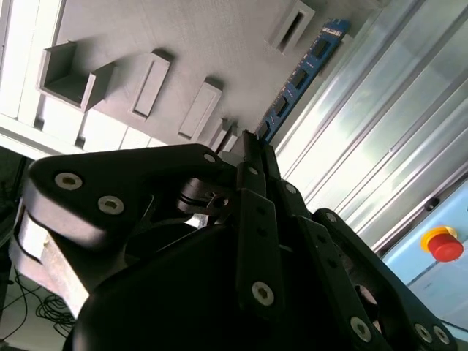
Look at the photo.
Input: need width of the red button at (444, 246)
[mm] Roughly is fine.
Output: 26 millimeters
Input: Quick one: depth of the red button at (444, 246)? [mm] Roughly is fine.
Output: 287 millimeters
